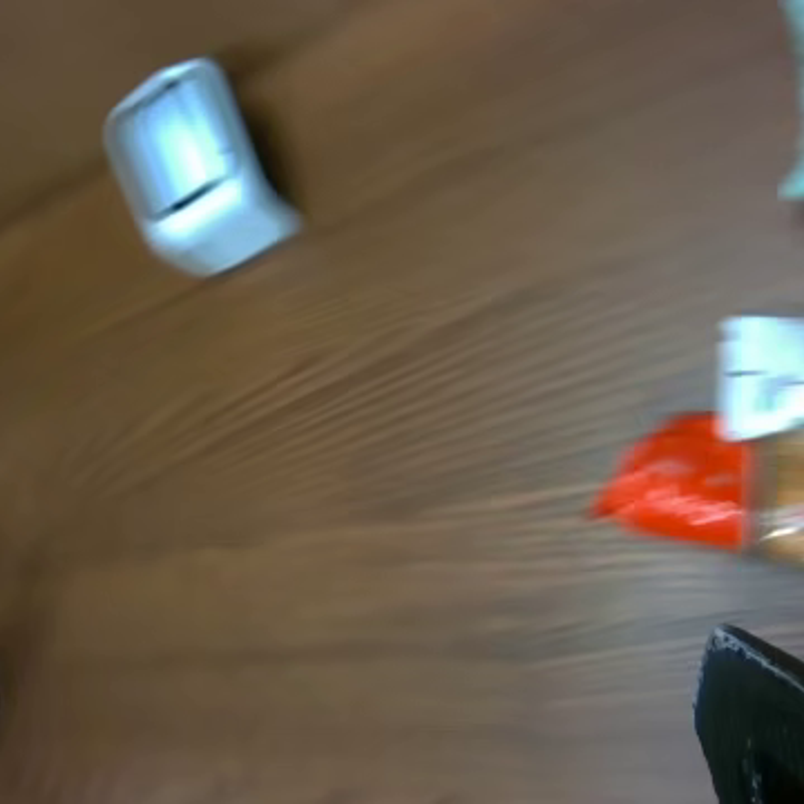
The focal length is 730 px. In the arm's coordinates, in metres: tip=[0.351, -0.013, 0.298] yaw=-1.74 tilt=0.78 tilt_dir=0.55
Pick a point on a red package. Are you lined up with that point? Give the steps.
Red package: pixel (673, 494)
Going straight down, the gripper lands at: (683, 546)
Error right in the picture ≈ -0.001 m
Error up in the picture ≈ 0.023 m
Picture right, in the arm's axes = (cos(yaw), sin(yaw)) = (cos(-1.74), sin(-1.74)) = (-0.168, -0.986)
Picture up, in the arm's axes = (-sin(yaw), cos(yaw)) = (0.986, -0.168)
Move = error right × picture right + error up × picture up = -0.001 × (-0.168, -0.986) + 0.023 × (0.986, -0.168) = (0.023, -0.003) m
Goal = tip + move = (0.351, -0.013) + (0.023, -0.003) = (0.374, -0.016) m
Length of the move = √(0.023² + (-0.003)²) = 0.023 m
Lined up (within 0.02 m)? 0.023 ≥ 0.02, so no
